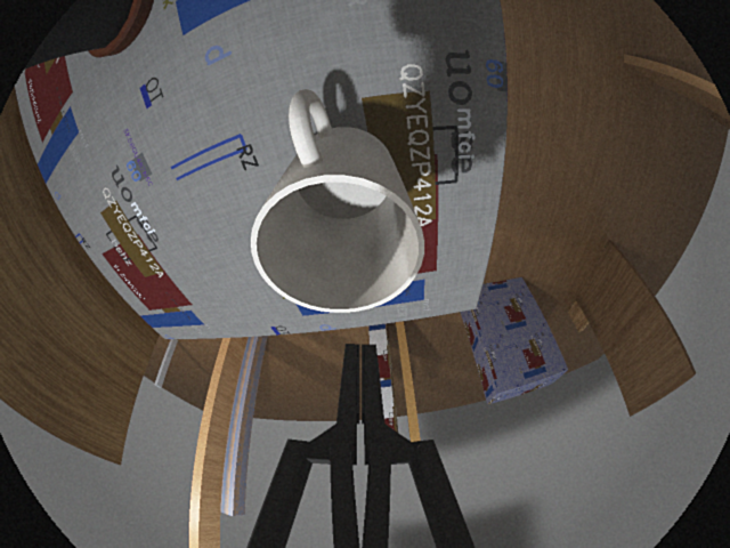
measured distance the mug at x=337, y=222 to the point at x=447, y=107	14.2 centimetres
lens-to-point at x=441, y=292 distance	31.8 centimetres
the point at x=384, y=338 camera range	145.0 centimetres
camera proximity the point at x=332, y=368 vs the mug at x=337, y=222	The mug at x=337, y=222
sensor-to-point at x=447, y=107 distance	16.1 centimetres
